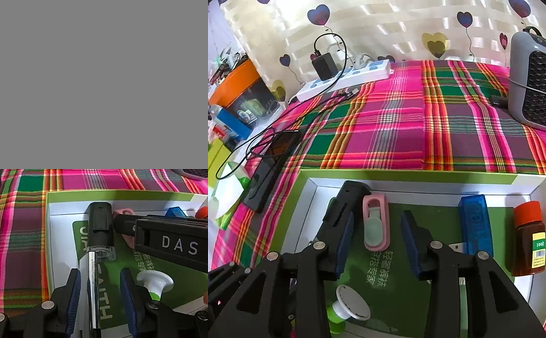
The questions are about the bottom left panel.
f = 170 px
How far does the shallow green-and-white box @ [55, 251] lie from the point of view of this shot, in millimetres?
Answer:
Approximately 157 mm.
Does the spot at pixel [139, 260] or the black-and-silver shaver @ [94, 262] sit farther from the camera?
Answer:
The spot at pixel [139, 260].
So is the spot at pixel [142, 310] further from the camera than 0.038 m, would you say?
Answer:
Yes.
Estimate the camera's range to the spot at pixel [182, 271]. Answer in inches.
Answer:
Approximately 6.7 in.
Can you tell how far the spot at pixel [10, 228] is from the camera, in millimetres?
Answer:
Approximately 161 mm.
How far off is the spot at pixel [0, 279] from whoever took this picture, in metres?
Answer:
Approximately 0.131 m.
